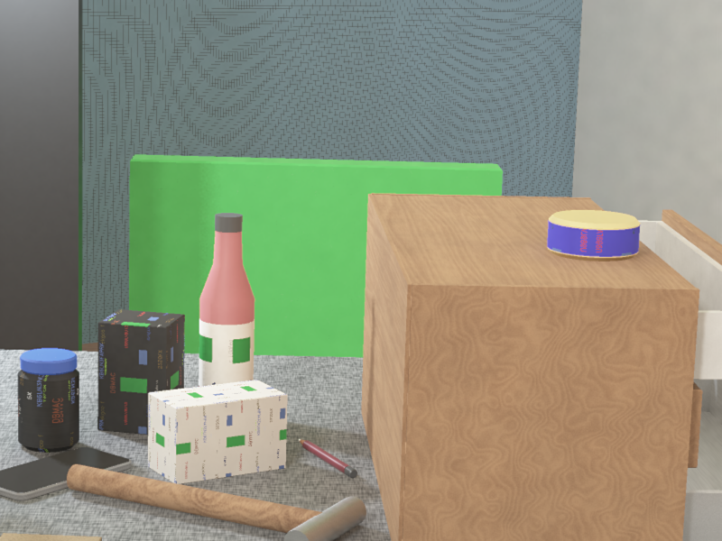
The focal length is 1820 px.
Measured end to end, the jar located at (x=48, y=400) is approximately 0.1 meters.
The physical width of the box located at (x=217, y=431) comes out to 0.1 meters.
